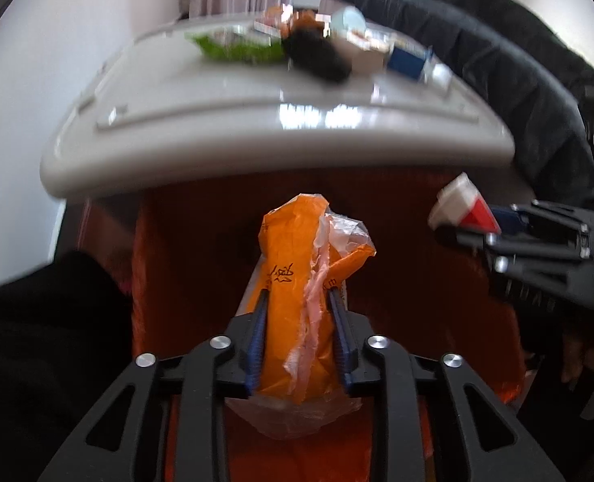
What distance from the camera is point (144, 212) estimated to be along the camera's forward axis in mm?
192

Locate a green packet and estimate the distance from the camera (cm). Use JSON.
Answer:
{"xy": [239, 47], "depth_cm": 23.0}

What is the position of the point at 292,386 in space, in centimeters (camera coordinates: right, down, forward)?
(-0.2, 5.5, 8.3)

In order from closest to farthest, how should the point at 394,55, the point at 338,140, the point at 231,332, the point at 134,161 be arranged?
the point at 231,332, the point at 134,161, the point at 338,140, the point at 394,55

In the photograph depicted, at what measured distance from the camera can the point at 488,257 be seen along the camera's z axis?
0.10m

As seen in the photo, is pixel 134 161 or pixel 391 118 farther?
pixel 391 118

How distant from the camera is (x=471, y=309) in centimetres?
24.4

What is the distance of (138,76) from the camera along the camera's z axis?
0.22 metres

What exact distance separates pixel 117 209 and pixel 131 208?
19mm

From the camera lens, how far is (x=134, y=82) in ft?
0.69

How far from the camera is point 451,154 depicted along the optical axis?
21.9 centimetres

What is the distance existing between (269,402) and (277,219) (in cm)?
9.1

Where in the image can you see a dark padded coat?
[523, 67]

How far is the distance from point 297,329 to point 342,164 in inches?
5.99

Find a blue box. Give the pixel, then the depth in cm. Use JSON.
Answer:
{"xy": [407, 61], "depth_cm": 26.4}

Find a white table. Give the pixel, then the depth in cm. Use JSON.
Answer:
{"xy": [219, 107], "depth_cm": 19.5}

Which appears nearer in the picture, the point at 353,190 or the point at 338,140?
the point at 338,140

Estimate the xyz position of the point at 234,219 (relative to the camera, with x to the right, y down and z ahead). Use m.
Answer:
(-0.066, -0.022, 0.257)

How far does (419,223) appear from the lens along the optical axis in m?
0.31

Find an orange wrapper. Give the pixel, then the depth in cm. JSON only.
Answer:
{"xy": [300, 265], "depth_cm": 10.9}

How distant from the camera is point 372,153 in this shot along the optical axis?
200mm

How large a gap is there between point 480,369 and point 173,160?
39.0cm
